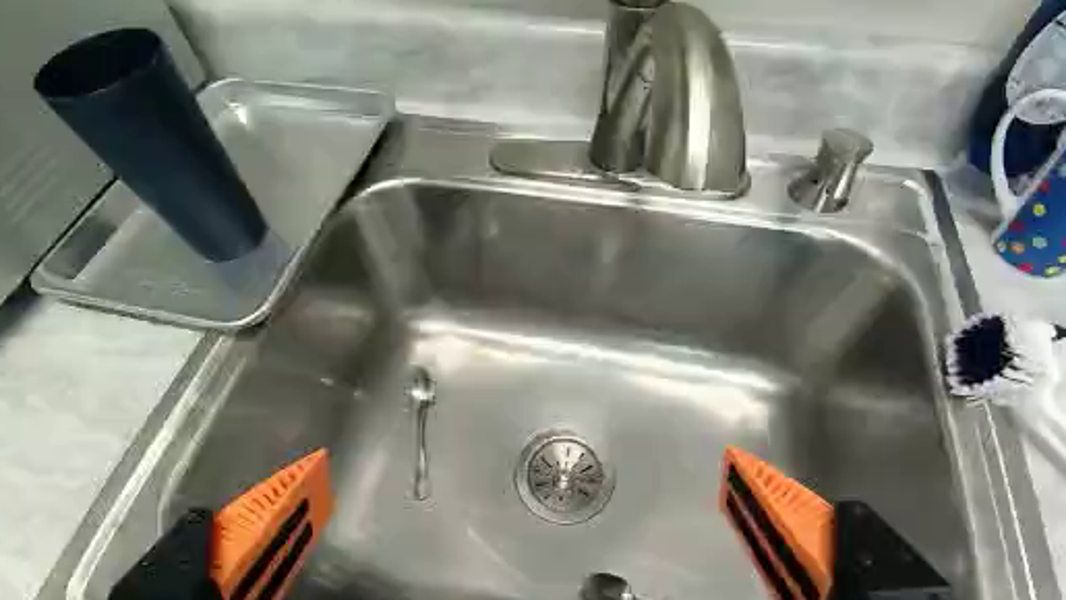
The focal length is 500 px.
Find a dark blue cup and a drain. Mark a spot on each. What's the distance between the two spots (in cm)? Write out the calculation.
Dark blue cup: pixel (127, 102), depth ≈ 32.5 cm
Drain: pixel (566, 483), depth ≈ 56.1 cm
Difference across the image ≈ 44.6 cm
Depth difference = 56.1 - 32.5 = 23.6 cm
Distance = √(difference across the image² + depth difference²) = √(44.6² + 23.6²) = 50.5 cm
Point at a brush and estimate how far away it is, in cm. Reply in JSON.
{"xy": [1002, 361], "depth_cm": 32.3}
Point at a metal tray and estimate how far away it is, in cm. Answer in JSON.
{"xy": [299, 141], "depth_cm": 55.0}
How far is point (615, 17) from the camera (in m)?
0.375
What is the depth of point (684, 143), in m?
0.242
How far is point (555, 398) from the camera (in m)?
0.607
